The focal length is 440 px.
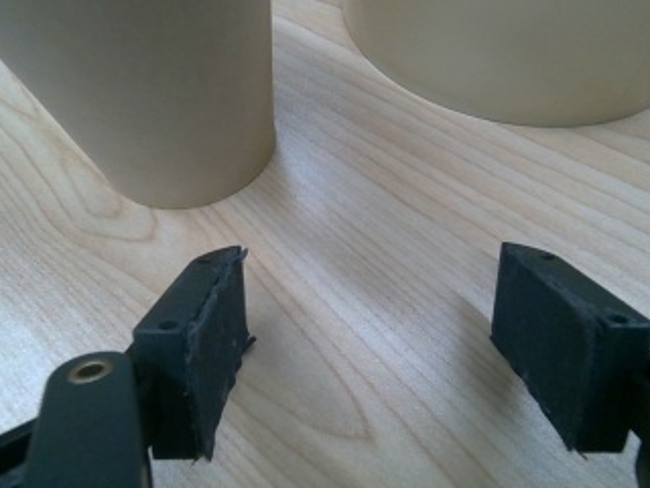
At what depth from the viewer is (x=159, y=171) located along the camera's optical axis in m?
0.112

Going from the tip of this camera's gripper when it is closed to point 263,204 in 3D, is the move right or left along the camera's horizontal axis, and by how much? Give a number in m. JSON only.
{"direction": "left", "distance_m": 0.029}

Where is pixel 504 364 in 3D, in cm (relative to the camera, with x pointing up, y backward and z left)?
(-2.8, -10.2, -4.2)

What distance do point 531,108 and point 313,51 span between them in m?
0.079

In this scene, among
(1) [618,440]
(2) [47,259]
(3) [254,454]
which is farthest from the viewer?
(2) [47,259]

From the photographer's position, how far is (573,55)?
119 millimetres

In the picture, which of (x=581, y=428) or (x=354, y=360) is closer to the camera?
(x=581, y=428)

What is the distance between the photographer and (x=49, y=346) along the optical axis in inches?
4.18

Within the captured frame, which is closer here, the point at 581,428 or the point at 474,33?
the point at 581,428

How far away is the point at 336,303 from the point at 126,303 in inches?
2.07

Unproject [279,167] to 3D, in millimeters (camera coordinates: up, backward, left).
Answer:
(23, -134, 14)

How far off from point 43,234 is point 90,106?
5.0 cm

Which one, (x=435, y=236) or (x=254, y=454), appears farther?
(x=435, y=236)

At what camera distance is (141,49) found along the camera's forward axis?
0.081 metres

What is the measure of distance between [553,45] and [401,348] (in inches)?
3.59

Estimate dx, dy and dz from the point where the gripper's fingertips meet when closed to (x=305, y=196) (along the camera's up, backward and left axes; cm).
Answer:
(2.0, -1.6, 1.7)

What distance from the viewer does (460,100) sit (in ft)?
0.466

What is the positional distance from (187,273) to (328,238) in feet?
0.162

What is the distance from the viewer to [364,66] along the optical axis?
6.23 inches

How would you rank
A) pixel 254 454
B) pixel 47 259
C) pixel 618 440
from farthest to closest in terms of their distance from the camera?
pixel 47 259, pixel 254 454, pixel 618 440

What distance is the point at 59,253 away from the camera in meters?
0.119

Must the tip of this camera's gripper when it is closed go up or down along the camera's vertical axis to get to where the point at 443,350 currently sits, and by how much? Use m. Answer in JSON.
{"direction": "down", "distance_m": 0.019}

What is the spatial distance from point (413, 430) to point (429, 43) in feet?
0.360

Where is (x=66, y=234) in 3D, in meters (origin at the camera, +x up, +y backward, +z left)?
(0.003, -0.122, 0.071)

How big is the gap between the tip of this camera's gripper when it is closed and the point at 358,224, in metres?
0.016

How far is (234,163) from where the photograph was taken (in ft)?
0.392

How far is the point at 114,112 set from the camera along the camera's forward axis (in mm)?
93
